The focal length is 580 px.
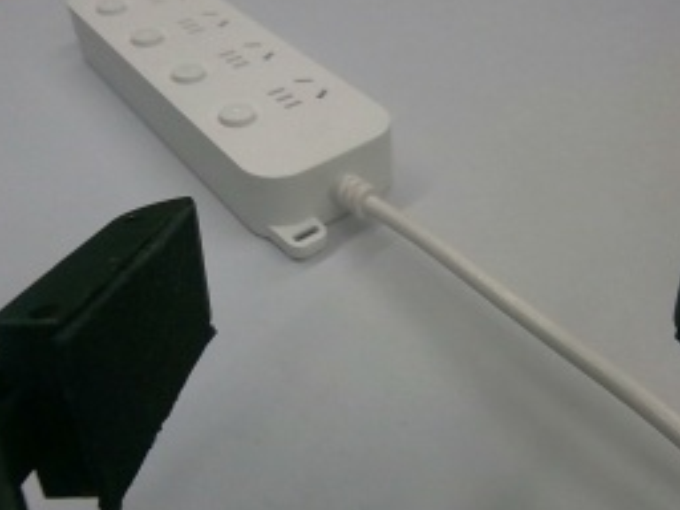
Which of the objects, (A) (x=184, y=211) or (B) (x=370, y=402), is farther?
(B) (x=370, y=402)

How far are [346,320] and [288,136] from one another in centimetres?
7.6

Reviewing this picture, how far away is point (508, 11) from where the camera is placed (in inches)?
15.01

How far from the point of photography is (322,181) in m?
0.220

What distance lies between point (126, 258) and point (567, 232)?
0.635 ft

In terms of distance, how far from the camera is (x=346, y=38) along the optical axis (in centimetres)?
35.6

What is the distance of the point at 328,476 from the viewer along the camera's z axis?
16.6 cm

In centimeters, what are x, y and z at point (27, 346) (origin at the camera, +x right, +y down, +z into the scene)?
(-3.5, 1.0, 6.8)

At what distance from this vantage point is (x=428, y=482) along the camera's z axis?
16.3 cm

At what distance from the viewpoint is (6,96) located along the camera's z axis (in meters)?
0.312

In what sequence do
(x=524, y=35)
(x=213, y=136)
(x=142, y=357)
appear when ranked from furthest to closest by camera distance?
(x=524, y=35) → (x=213, y=136) → (x=142, y=357)

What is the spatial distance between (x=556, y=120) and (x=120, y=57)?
0.213 m

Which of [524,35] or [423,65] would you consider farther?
[524,35]

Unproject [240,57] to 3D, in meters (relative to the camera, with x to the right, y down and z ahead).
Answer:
(-0.045, -0.091, 0.271)

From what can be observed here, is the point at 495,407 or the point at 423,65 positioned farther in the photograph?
the point at 423,65

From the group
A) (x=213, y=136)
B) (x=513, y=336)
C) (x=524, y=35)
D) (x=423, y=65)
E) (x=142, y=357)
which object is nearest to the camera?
(x=142, y=357)

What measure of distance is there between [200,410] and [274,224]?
75mm

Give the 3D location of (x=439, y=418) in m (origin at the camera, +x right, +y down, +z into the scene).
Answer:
(0.031, 0.051, 0.176)

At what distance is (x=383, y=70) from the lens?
328 millimetres

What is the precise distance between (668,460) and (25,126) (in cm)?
30.7

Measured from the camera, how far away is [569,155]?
268mm

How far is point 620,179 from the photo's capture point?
25.4cm

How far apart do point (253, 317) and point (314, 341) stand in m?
0.025
